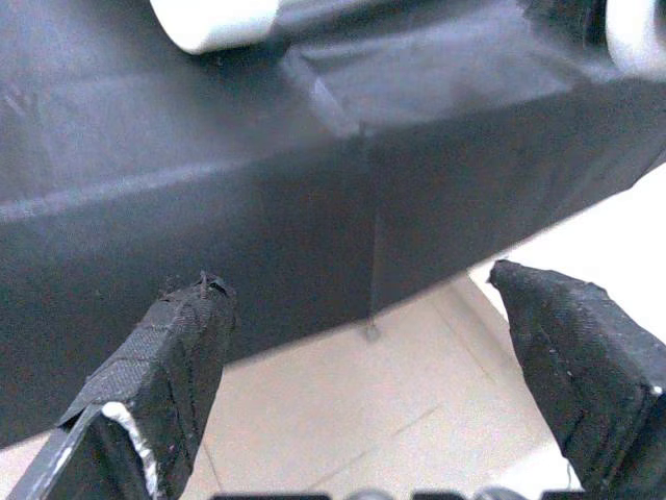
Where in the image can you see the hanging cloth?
[311, 207]

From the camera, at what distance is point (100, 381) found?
0.208ft

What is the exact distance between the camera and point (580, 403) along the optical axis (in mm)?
73

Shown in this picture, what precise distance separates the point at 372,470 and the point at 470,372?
29.0cm

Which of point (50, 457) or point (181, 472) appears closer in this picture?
point (50, 457)

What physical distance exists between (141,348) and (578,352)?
0.074 meters

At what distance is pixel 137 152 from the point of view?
0.487ft

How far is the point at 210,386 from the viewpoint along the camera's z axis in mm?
87

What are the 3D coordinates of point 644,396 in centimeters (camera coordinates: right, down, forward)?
(4.6, 2.2, 6.2)

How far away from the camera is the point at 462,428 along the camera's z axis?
82.6cm

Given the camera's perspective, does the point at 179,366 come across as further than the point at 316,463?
No

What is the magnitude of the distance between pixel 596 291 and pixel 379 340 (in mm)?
836

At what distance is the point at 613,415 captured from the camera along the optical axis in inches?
2.58

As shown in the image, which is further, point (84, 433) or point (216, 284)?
point (216, 284)

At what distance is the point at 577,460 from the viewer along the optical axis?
0.072 metres

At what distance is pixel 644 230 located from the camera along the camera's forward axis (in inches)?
22.50

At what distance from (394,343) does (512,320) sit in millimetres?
826

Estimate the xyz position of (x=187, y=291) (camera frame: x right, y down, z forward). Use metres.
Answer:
(-0.032, 0.009, 0.090)
